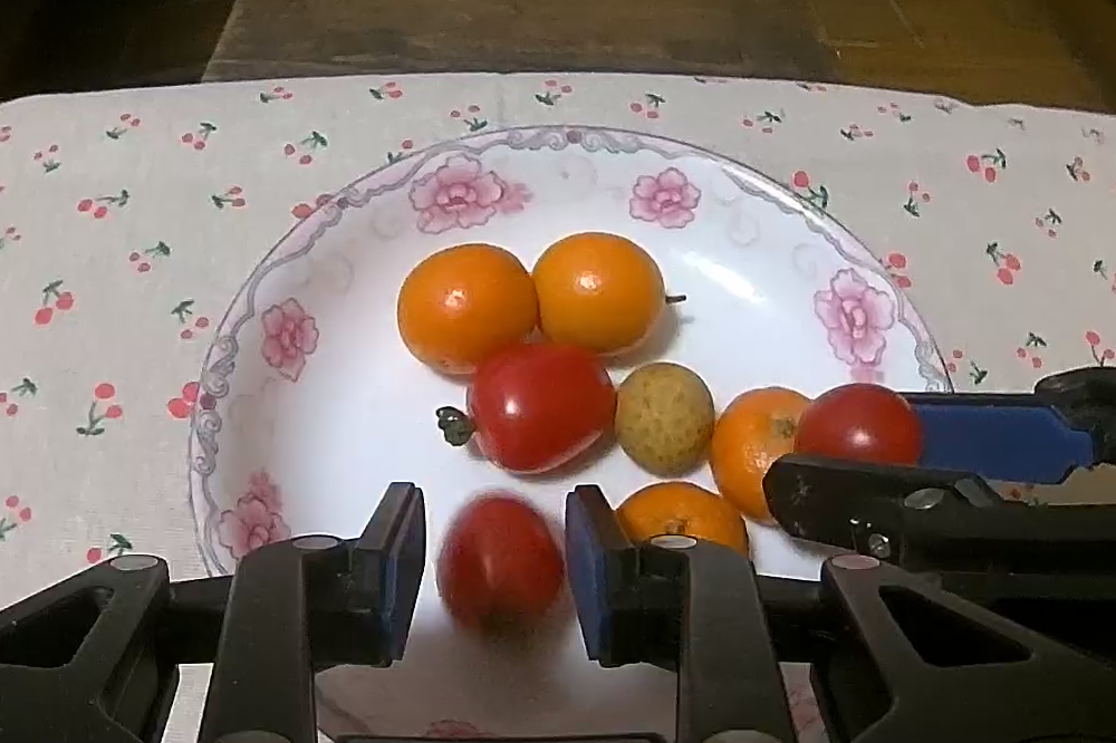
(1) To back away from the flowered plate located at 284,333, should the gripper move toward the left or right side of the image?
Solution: right
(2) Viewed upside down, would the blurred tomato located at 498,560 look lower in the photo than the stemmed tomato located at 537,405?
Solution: no
